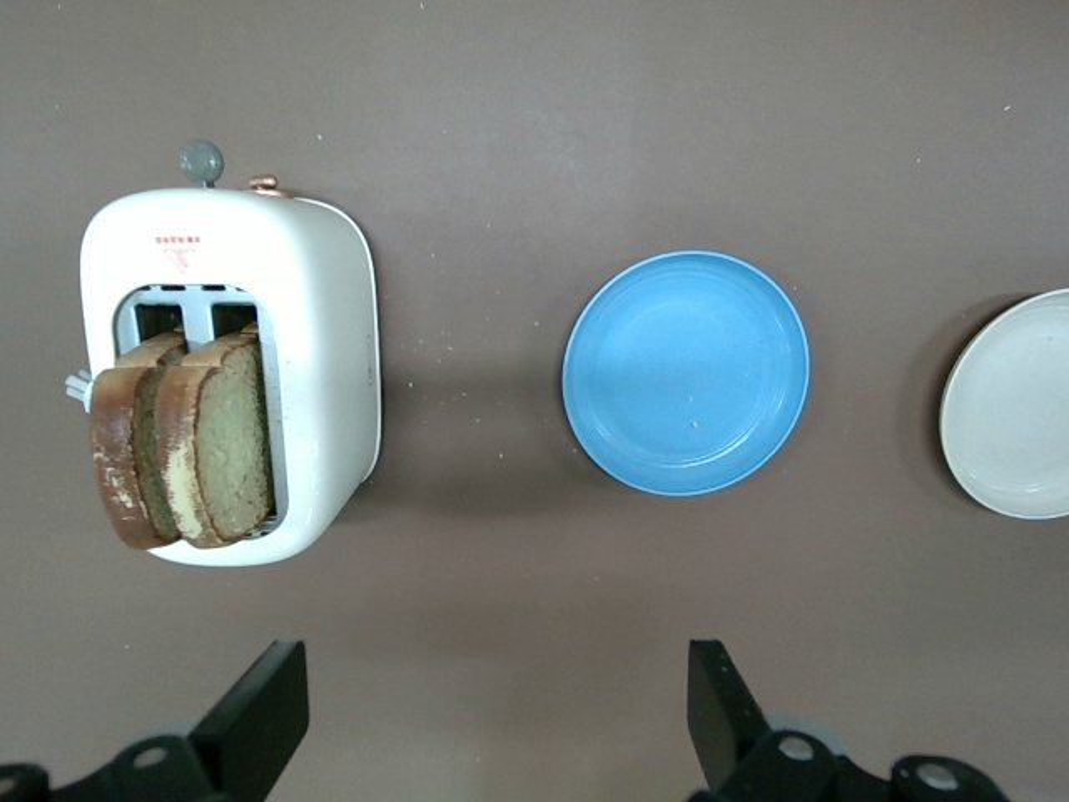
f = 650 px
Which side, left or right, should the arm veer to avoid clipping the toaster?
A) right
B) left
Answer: A
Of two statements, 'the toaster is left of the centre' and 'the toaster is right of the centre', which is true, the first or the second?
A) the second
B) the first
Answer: B
